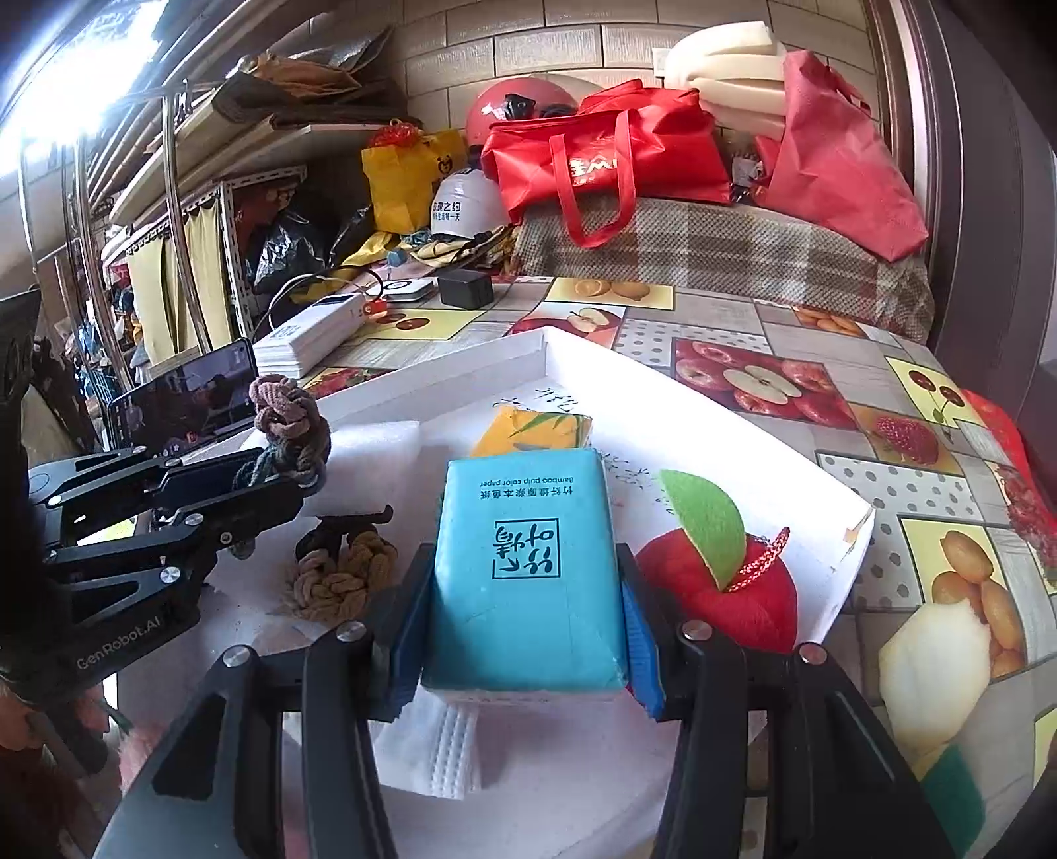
> Jaw opening for the blue tissue pack located at (526, 583), in millimetres?
About 47 millimetres
> Report the depth value at the red plush apple located at (743, 589). (in millimetres)
About 106 millimetres
